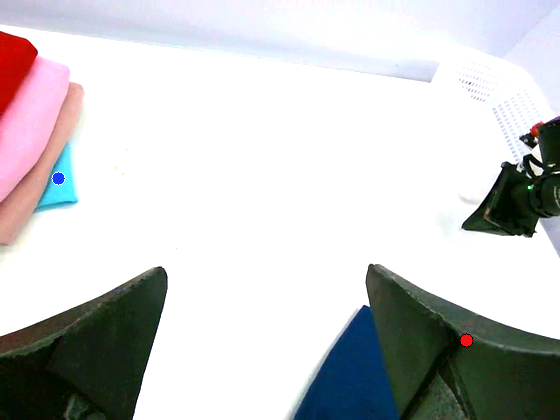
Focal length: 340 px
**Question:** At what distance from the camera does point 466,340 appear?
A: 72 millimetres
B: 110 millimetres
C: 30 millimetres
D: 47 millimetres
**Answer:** A: 72 millimetres

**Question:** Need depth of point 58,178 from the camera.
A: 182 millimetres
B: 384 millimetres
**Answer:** B: 384 millimetres

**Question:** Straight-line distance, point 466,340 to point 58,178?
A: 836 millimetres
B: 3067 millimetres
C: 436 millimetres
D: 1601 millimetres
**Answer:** C: 436 millimetres

